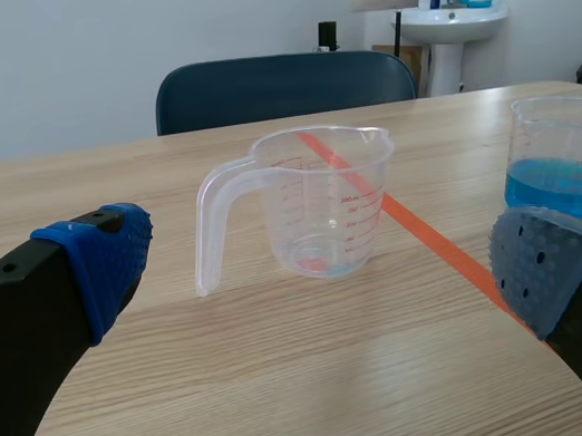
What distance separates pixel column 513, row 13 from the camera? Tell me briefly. The depth of pixel column 513, row 13 is 91 in.
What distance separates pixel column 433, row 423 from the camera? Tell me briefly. The depth of pixel column 433, row 423 is 8 in.
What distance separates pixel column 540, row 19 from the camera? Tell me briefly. The depth of pixel column 540, row 19 is 90 in.
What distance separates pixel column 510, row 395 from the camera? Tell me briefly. The depth of pixel column 510, row 395 is 8 in.
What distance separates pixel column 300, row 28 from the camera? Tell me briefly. The depth of pixel column 300, row 28 is 77 in.
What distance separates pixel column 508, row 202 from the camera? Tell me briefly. The depth of pixel column 508, row 202 is 15 in.
